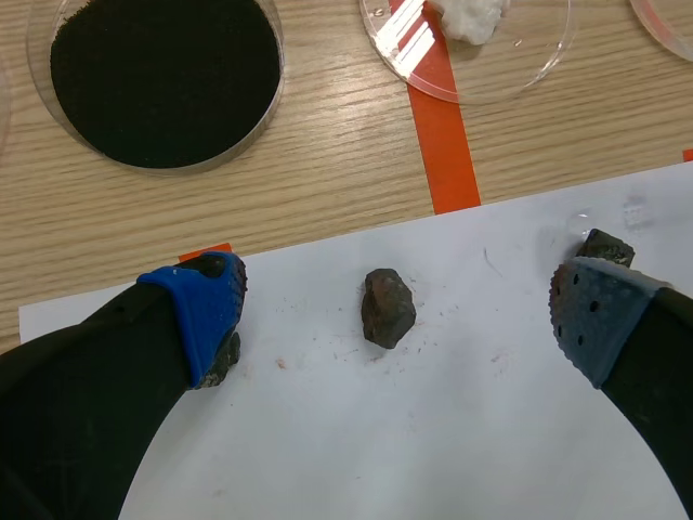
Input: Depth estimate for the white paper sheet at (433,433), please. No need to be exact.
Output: Around 0.17 m.
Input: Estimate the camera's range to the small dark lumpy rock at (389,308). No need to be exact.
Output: It's about 0.15 m away.
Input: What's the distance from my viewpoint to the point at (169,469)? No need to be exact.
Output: Its depth is about 0.16 m.
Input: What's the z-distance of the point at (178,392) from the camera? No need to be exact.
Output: Estimated at 0.10 m.
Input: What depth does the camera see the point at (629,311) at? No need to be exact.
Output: I'd say 0.09 m.
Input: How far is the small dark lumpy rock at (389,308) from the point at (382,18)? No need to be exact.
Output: I get 0.12 m.
